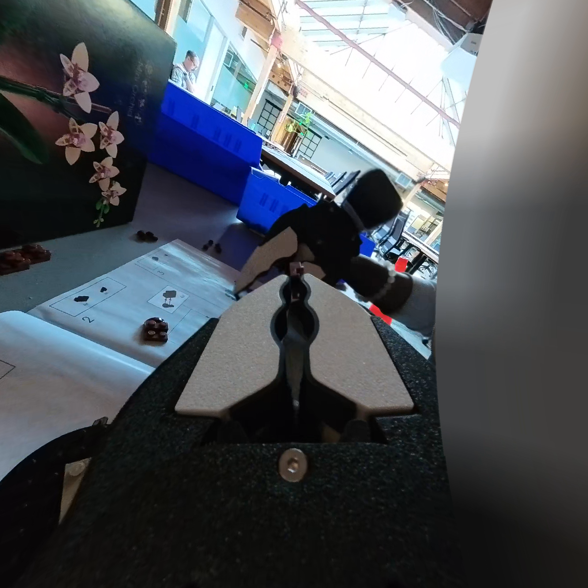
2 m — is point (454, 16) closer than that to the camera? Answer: no
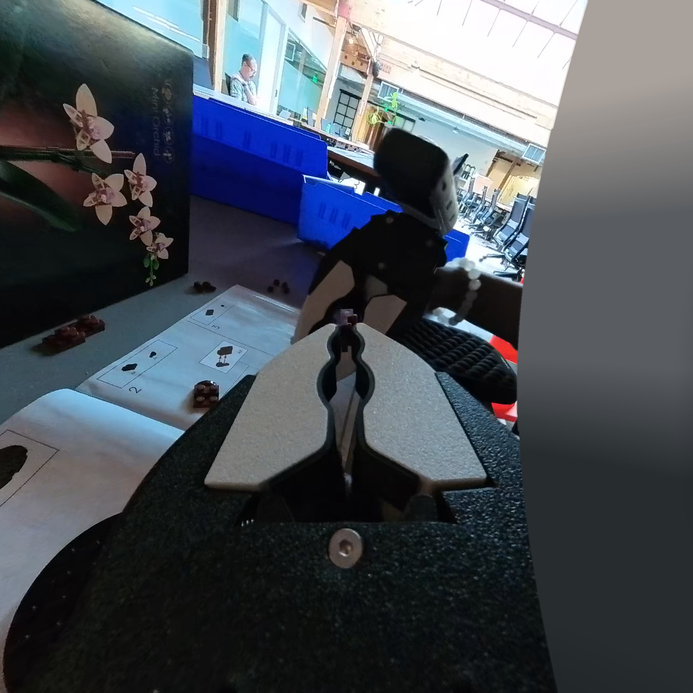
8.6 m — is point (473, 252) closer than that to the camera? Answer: yes
